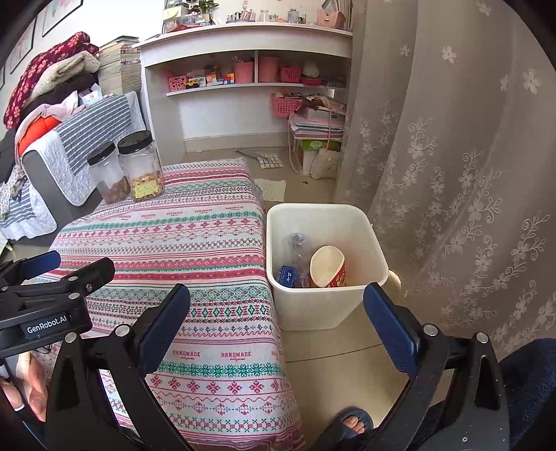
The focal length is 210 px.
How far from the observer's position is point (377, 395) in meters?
0.371

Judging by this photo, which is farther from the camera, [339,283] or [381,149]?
[381,149]

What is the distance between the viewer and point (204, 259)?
1.188 feet

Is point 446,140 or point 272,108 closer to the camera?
point 446,140

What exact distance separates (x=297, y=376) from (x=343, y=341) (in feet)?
0.512

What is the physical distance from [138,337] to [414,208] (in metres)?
0.572

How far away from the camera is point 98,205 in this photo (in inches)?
18.60

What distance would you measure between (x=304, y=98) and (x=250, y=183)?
0.620 meters

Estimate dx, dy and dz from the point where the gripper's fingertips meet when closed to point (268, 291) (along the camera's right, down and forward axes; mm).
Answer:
(-16, 69, 208)

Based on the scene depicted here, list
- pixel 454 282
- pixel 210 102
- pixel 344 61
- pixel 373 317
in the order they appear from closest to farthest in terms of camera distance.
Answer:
pixel 373 317
pixel 454 282
pixel 344 61
pixel 210 102

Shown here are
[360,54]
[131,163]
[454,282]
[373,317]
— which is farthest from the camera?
[360,54]

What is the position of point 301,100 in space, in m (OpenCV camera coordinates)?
(0.125, -0.661, 0.982)

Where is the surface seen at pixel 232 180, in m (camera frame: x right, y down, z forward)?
(-0.118, -0.121, 0.542)

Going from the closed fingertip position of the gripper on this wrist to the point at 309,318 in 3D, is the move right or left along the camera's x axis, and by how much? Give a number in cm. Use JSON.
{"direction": "right", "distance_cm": 6.6}

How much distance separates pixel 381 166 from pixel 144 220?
0.718 meters

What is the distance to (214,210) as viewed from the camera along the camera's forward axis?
45.7 centimetres

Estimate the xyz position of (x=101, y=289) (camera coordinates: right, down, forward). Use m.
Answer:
(-0.336, 0.120, 0.291)

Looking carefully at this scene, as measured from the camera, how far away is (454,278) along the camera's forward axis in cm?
30.0

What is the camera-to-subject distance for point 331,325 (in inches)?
19.74

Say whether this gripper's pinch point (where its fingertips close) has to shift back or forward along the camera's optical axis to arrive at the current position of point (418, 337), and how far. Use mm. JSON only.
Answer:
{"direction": "back", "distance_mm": 68}

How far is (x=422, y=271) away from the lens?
0.411 meters

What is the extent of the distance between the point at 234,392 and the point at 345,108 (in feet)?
3.692

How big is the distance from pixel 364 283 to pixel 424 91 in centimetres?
44.7

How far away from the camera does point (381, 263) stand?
0.360 metres

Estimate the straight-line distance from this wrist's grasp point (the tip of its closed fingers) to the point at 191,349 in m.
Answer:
0.214

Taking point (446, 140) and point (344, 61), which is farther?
point (344, 61)

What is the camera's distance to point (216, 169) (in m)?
0.583
